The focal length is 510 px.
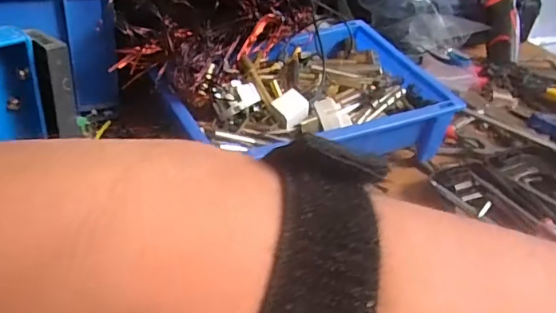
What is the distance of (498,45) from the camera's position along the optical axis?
844mm

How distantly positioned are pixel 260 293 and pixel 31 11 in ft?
1.771

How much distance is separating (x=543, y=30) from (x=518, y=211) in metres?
2.315

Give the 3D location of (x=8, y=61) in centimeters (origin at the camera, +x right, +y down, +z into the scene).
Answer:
(-17.2, -6.0, 32.4)

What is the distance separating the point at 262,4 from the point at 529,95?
439 mm

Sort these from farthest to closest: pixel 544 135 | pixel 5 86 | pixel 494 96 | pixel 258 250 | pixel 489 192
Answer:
pixel 494 96
pixel 544 135
pixel 489 192
pixel 5 86
pixel 258 250

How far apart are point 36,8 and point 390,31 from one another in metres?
0.562

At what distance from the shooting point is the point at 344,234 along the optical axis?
0.099m

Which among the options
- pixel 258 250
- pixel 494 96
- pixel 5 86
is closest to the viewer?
pixel 258 250

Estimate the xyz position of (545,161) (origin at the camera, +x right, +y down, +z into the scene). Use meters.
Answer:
(0.324, 0.006, 0.618)

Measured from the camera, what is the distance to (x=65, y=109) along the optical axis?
33.7cm

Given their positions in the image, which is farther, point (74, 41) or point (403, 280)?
point (74, 41)

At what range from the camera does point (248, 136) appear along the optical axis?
513 millimetres

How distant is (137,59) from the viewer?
1.763 ft

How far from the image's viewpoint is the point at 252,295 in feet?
0.295

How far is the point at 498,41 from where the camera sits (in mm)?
845

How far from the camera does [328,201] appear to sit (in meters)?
0.104

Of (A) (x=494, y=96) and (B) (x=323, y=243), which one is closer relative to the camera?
(B) (x=323, y=243)

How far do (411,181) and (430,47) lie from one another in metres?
0.338

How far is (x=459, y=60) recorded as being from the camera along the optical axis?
0.814m

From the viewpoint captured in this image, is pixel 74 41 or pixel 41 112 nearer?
pixel 41 112

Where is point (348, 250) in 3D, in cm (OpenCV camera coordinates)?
(1.4, 1.8, 9.8)

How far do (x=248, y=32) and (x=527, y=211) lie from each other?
1.232 feet
